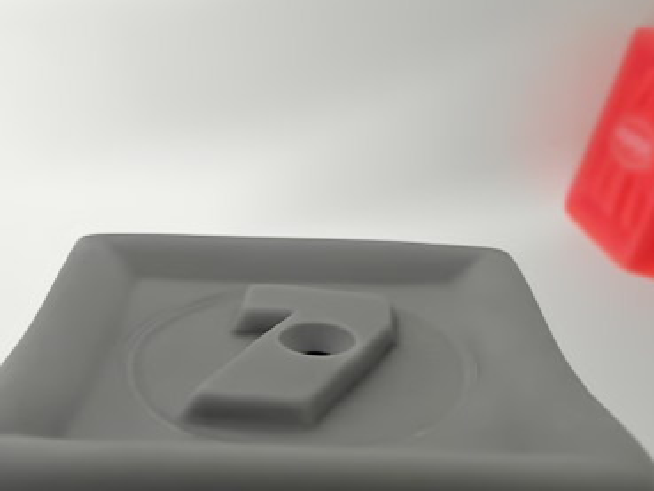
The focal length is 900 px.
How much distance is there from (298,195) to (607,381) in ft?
0.360

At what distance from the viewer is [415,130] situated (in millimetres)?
251

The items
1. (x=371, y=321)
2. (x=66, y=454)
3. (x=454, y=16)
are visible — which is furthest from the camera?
(x=454, y=16)

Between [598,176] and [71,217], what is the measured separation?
0.483 feet

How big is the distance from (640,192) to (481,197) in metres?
0.054

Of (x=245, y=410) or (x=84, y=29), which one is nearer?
(x=245, y=410)

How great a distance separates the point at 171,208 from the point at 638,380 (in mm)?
149

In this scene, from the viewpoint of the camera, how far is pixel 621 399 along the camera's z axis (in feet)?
0.907

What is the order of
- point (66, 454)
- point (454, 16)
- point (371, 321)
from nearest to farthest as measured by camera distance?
point (66, 454), point (371, 321), point (454, 16)

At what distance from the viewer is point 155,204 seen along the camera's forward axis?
25.7 cm

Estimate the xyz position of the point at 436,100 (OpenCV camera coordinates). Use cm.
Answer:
(3.0, -4.0, 24.9)

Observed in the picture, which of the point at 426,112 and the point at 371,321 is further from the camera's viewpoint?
the point at 426,112

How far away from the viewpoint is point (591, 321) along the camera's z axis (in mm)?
269

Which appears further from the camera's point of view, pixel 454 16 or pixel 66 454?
pixel 454 16

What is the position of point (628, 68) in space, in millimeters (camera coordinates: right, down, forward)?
(80, -47, 241)

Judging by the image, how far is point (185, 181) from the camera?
0.838 feet

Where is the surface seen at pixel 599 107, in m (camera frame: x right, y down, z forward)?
(0.075, -0.038, 0.250)

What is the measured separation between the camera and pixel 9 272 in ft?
0.864

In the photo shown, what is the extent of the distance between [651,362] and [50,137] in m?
0.188

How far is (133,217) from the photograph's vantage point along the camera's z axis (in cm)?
25.8

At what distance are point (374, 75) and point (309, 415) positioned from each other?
181 millimetres

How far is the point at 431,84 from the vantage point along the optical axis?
0.247m

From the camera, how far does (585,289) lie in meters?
0.266
